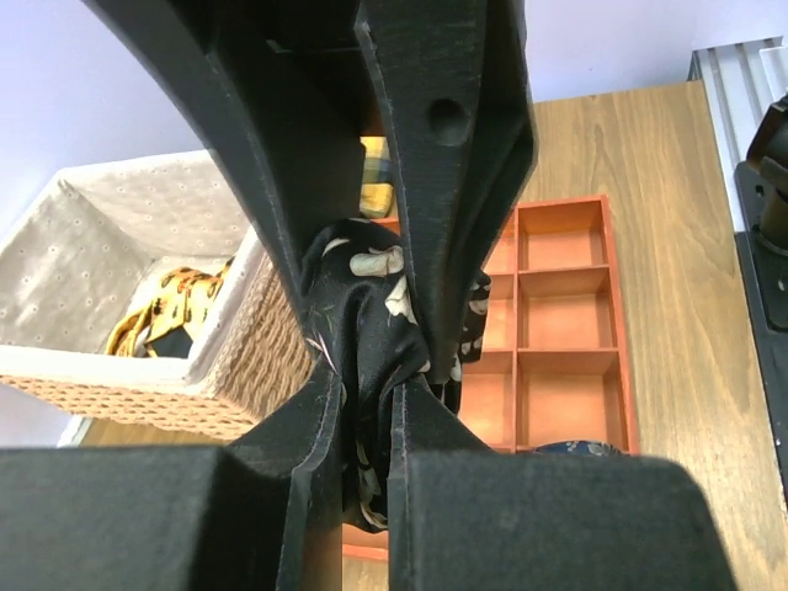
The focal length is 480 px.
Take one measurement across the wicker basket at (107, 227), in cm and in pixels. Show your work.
True size ~ 29.4 cm
Edges: (155, 158), (155, 425)
Size in pixels = 425 - 158 = 267 px
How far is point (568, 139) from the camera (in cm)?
60.2
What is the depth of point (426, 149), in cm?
9.9
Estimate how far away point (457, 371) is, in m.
0.149
